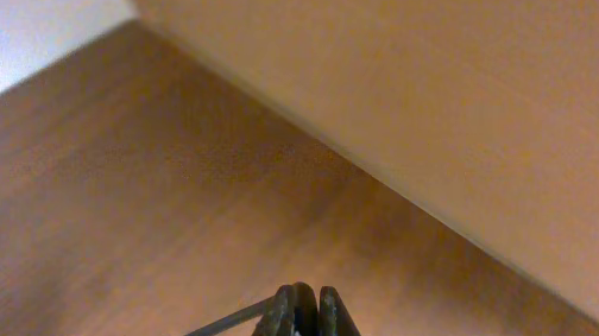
Relative to the camera, the surface at (x=93, y=292) sits at a depth of 364 millimeters.
From the lens, the surface at (x=301, y=74) is about 421 millimeters away.
The distance between the lens and the surface at (x=521, y=172) is 297 millimeters.
The z-distance from the camera to the surface at (x=187, y=82) is 514 millimeters.
The Euclidean distance from the surface at (x=93, y=292) to the surface at (x=301, y=74) measures 299 millimeters.
Between the surface at (x=152, y=215) and the surface at (x=585, y=176), the one more in the foreground is the surface at (x=585, y=176).
The surface at (x=134, y=105) lies at roughly 492 millimeters from the camera.
